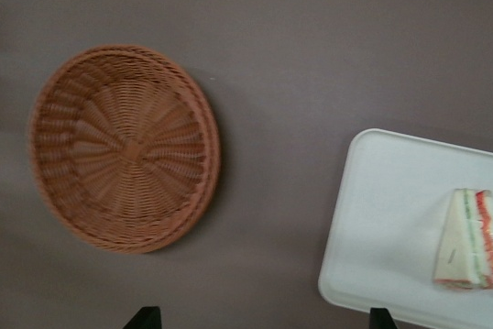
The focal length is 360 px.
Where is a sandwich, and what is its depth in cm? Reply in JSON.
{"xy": [470, 242], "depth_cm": 46.2}
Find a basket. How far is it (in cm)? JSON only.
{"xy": [125, 148], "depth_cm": 54.3}
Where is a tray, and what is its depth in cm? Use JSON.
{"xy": [384, 239], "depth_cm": 51.7}
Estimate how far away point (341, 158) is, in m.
0.515
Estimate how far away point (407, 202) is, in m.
0.508
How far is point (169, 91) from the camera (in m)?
0.518
